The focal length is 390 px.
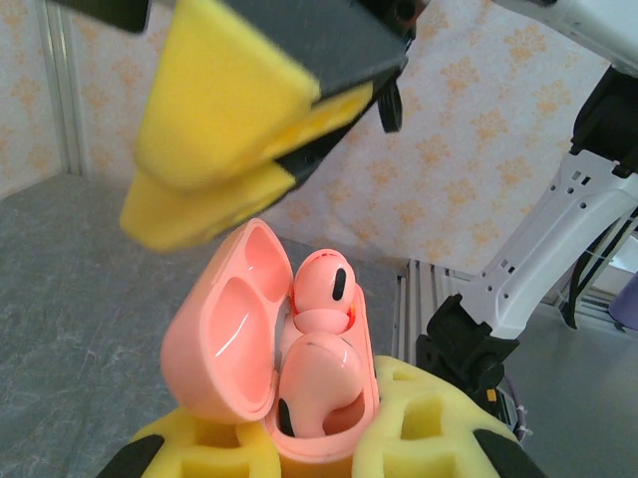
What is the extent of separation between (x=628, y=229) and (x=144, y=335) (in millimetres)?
736

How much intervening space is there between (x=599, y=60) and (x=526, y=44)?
0.104 metres

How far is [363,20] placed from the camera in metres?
0.097

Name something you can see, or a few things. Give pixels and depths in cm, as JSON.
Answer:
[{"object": "coral-pink charging case", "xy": [214, 340], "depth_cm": 6.5}]

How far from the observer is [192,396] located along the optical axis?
2.29 inches

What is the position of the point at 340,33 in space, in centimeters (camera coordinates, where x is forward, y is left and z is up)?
(9.0, -0.6, 4.8)

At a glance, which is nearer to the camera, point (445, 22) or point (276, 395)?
point (276, 395)

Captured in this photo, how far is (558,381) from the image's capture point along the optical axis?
1.902 feet

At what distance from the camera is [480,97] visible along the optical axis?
0.616m

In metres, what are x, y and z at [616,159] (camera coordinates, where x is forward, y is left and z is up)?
(0.336, -0.262, 0.069)

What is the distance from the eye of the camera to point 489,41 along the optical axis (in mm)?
576

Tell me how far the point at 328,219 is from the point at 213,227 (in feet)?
2.149

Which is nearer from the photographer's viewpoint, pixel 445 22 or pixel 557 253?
pixel 557 253

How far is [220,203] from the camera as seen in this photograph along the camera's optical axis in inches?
5.04

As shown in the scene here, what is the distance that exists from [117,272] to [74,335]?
128mm

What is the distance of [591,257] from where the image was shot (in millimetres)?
655

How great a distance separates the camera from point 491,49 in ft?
1.907

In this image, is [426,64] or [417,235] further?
[417,235]
